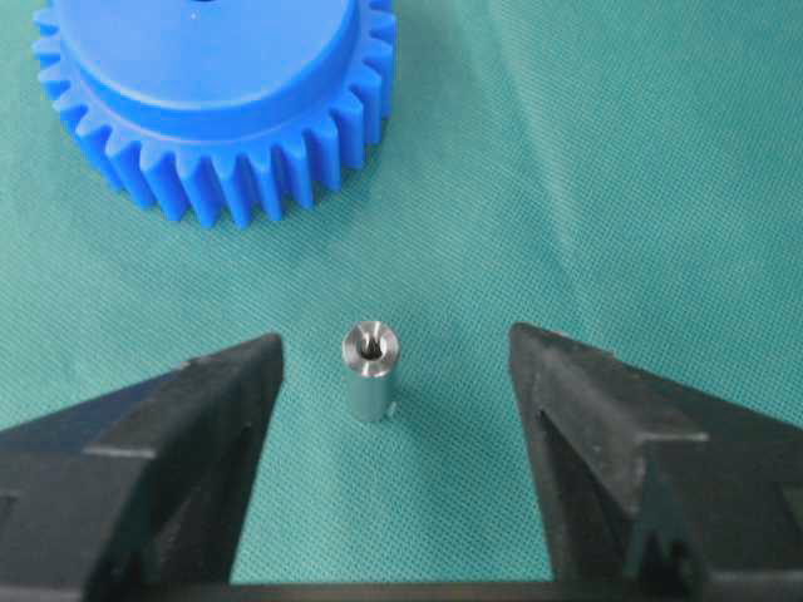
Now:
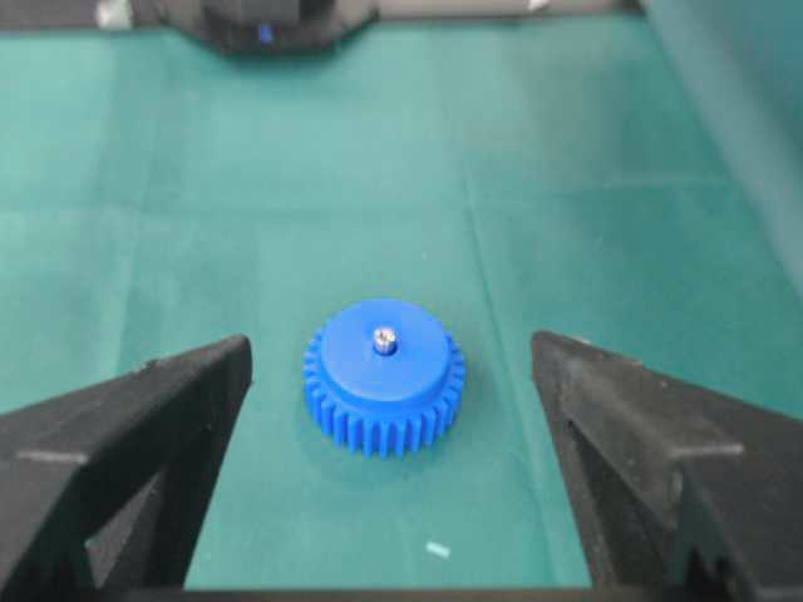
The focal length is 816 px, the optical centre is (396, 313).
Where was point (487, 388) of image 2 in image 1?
[446, 55]
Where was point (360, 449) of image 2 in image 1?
[194, 215]
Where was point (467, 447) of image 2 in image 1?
[415, 184]
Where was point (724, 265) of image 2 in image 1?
out of view
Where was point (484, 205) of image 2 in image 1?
out of view
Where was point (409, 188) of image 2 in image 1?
out of view
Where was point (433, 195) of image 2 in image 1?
out of view
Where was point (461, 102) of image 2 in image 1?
out of view
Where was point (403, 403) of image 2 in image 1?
[257, 106]
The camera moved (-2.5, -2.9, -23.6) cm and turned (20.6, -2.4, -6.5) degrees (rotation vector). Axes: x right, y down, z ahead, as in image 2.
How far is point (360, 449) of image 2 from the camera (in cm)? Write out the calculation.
Match in image 1: (194, 215)
Lens distortion: small
With the camera's turn undone = (194, 215) rotated by (-20.6, 2.4, 6.5) degrees = (223, 491)
Shift in x = 223 - 360 = -137 px
Pixels from centre = 223 - 396 = -173 px
Depth = (focal length * move right - pixels from centre * move ahead) / shift = (816 * (-2.5) - (-173) * (-23.6)) / (-137) = (-2040 - 4082.8) / (-137) = -6122.8 / (-137) = 44.7 cm
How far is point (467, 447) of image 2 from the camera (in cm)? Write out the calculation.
Match in image 1: (415, 184)
Lens distortion: small
With the camera's turn undone = (415, 184) rotated by (-20.6, 2.4, 6.5) degrees = (448, 485)
Shift in y = 485 - 447 = 38 px
Pixels from centre = 485 - 313 = 172 px
Depth = (focal length * move down - pixels from centre * move ahead) / shift = (816 * (-2.9) - 172 * (-23.6)) / 38 = (-2366.4 - (-4059.2)) / 38 = 1692.8 / 38 = 44.5 cm
